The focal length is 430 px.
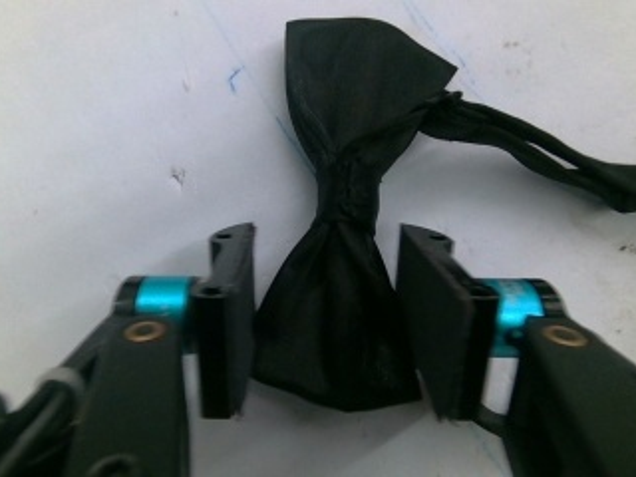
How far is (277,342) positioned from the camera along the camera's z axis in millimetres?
86

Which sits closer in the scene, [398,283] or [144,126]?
[398,283]

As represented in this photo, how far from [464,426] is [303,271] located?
0.06 m

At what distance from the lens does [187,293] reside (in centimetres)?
7.5

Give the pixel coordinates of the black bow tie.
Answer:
(350, 229)

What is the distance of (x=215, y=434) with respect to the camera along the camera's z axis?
4.03 inches

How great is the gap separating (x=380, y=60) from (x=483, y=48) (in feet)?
0.16

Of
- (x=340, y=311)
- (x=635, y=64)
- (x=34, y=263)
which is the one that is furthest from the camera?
(x=635, y=64)

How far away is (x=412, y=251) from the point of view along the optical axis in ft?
0.29

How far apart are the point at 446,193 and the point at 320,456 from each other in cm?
7.5

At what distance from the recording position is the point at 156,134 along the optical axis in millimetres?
120

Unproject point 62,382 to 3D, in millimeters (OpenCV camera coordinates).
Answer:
(-36, 20, 58)

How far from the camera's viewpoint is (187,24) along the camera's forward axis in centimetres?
12.9

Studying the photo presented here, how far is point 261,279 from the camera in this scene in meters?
0.11

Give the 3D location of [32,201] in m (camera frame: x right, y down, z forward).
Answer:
(-0.079, -0.010, 0.113)

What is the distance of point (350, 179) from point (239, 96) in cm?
5.2

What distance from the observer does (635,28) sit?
13.7 cm
